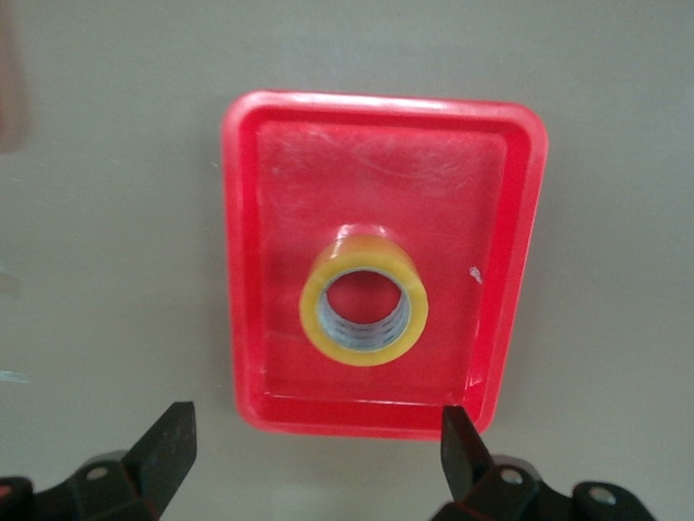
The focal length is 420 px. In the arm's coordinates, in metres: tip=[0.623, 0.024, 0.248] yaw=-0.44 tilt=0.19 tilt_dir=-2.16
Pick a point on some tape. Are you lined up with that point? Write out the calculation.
Tape: at (350, 342)
Spot straight below the gripper: (340, 263)
Gap right in the picture ~ 0.007 m
Gap up in the picture ~ -0.082 m
Picture right, in the arm's axes = (cos(yaw), sin(yaw)) = (cos(-0.44), sin(-0.44)) = (0.905, -0.426)
Picture up, in the arm's axes = (-sin(yaw), cos(yaw)) = (0.426, 0.905)
Move = gap right * picture right + gap up * picture up = 0.007 * (0.905, -0.426) + (-0.082) * (0.426, 0.905) = (-0.029, -0.077) m
New position = tip + move = (0.623, 0.024) + (-0.029, -0.077) = (0.594, -0.053) m
Distance to move = sqrt((-0.029)**2 + (-0.077)**2) = 0.082 m
Lined up (within 0.02 m)? 0.082 >= 0.02, so no
